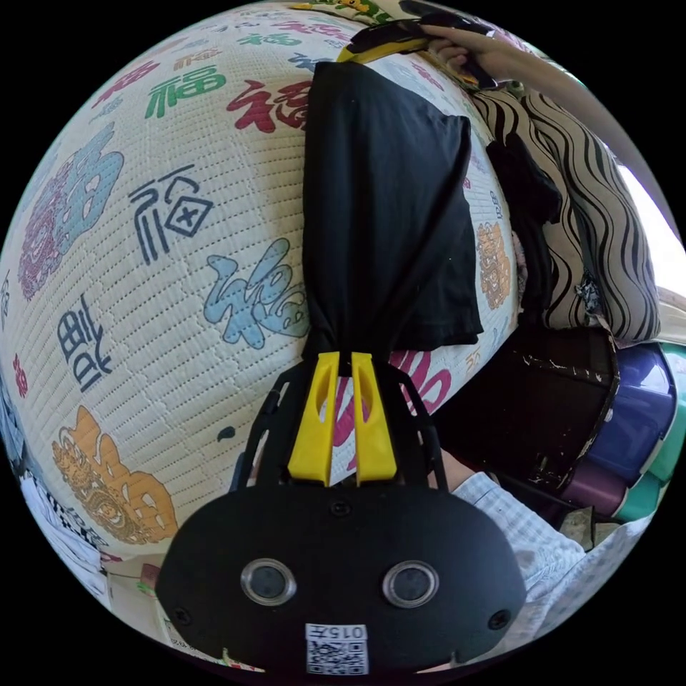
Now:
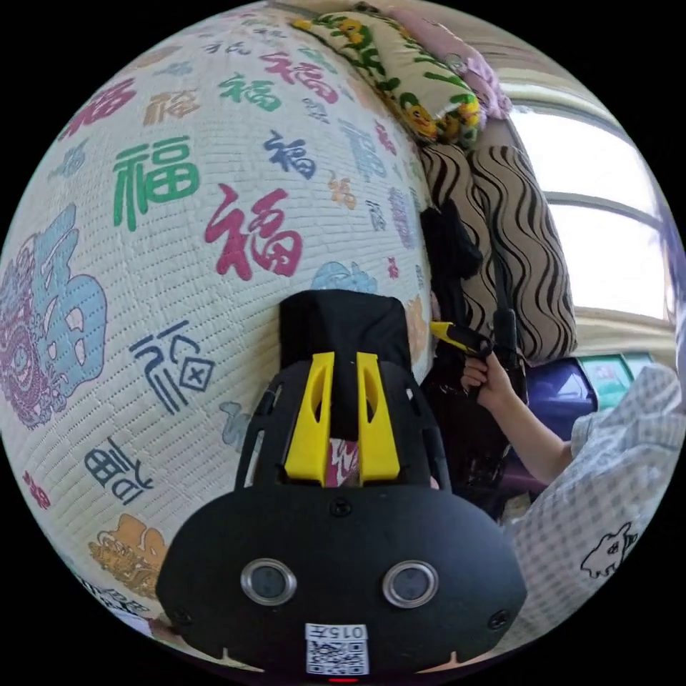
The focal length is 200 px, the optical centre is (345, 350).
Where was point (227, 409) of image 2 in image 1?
[217, 266]
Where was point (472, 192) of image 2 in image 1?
[536, 136]
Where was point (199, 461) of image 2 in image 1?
[167, 340]
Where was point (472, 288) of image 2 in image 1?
[556, 241]
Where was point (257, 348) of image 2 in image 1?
[271, 194]
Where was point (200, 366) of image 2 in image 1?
[194, 206]
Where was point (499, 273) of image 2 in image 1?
[581, 226]
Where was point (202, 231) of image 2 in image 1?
[225, 106]
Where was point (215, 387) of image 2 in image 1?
[207, 233]
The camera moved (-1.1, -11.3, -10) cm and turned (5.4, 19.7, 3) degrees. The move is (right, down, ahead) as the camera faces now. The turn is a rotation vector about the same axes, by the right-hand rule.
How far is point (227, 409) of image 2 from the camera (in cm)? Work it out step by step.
In image 1: (217, 266)
Lens distortion: too large to triangulate
Depth ≈ 19.2 cm
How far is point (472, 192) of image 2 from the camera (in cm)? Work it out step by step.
In image 1: (536, 136)
Lens distortion: too large to triangulate
Depth ≈ 64.9 cm
